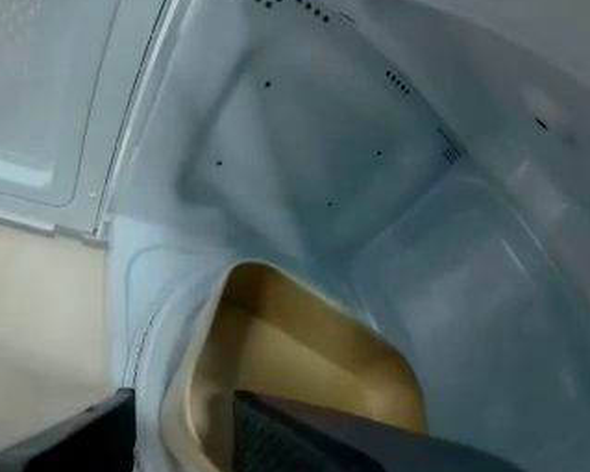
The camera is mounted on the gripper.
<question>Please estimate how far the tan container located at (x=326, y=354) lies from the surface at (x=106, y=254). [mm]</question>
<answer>They're about 182 mm apart.</answer>
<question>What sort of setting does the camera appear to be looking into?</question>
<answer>The inside of a microwave</answer>
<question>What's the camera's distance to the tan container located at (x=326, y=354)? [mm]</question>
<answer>The tan container located at (x=326, y=354) sits about 170 mm away.</answer>
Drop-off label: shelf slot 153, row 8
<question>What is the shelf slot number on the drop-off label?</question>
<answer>153</answer>
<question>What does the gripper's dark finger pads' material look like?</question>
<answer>Black plastic or rubber</answer>
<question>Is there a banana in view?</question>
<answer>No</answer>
